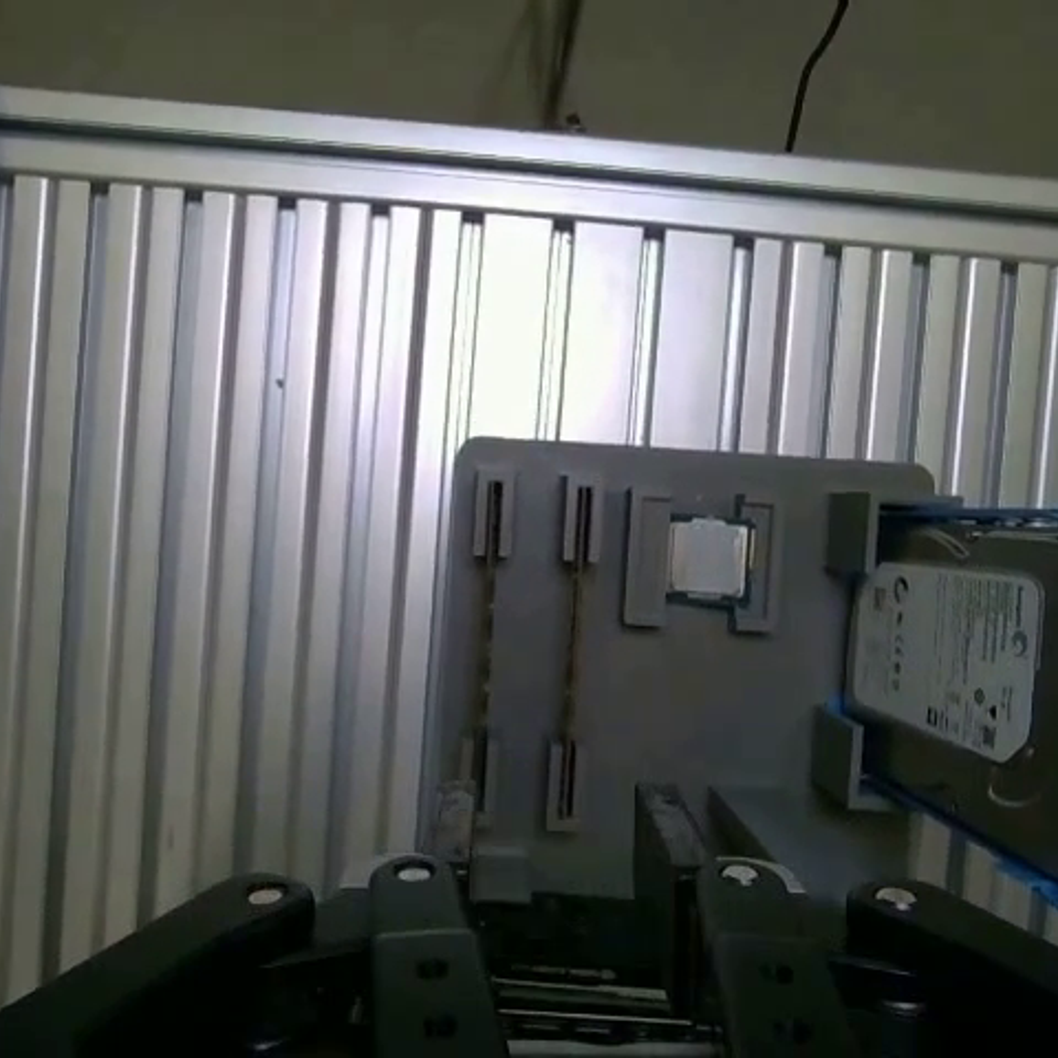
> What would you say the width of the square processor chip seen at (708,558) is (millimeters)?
About 33 mm
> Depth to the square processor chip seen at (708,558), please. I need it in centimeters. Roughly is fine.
About 36 cm
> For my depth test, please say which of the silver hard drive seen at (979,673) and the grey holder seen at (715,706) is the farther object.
The grey holder
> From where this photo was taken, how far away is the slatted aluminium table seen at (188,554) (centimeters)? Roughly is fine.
About 37 cm
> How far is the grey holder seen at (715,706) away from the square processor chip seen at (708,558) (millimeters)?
About 64 mm
